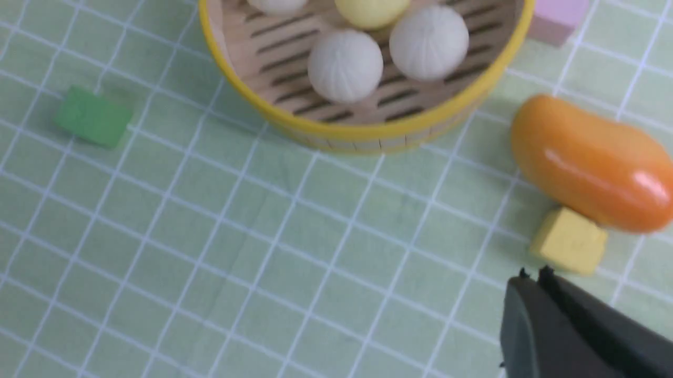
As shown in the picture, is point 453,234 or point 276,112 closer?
point 276,112

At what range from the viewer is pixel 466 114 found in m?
0.338

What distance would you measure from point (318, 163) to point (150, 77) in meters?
0.159

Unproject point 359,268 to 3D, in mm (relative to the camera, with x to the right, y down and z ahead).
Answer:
(10, 53, 359)

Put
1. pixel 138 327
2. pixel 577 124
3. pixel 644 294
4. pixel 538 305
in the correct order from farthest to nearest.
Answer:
pixel 138 327, pixel 644 294, pixel 577 124, pixel 538 305

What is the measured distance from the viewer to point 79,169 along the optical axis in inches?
15.51

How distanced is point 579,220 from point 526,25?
0.423ft

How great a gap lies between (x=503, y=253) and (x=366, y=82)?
15.8 cm

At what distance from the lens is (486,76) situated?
0.297 meters

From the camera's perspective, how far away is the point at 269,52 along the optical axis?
0.357 meters

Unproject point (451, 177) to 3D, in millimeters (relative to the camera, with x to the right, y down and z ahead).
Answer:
(79, -15, 357)

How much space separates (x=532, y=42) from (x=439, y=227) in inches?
6.15

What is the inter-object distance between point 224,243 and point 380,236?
123 mm

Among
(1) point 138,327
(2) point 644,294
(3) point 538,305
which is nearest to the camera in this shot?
(3) point 538,305

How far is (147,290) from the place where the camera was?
14.85 inches

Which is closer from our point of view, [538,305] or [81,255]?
[538,305]

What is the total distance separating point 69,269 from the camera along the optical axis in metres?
0.386

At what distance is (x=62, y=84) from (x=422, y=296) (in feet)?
1.127

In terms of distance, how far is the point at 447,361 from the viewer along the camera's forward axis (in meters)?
0.345

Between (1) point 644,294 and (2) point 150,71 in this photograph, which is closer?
(1) point 644,294

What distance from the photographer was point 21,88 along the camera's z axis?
407 millimetres

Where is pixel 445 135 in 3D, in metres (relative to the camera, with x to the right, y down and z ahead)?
(0.075, -0.047, 0.360)

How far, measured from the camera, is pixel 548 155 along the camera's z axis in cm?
30.8
